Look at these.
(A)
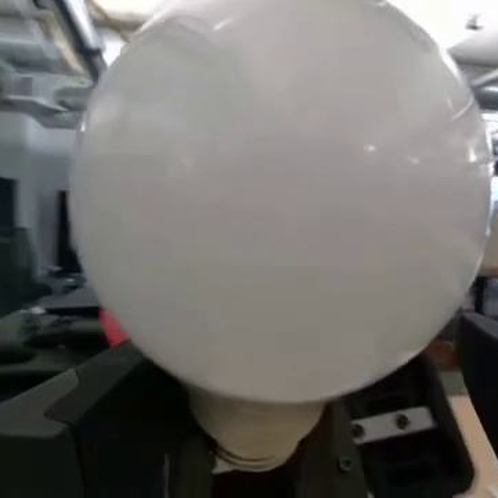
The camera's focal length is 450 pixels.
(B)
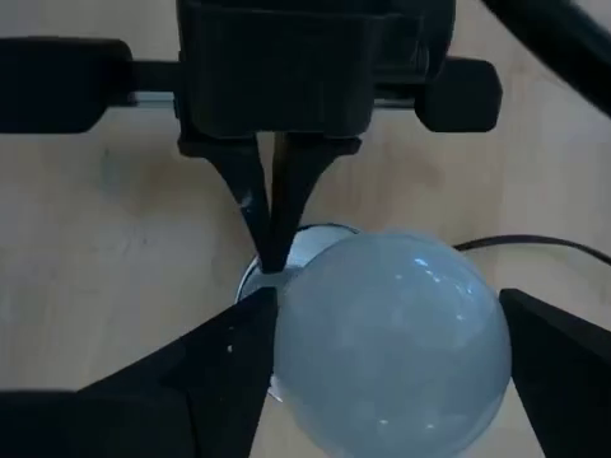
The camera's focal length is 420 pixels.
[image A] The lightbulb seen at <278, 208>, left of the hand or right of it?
left

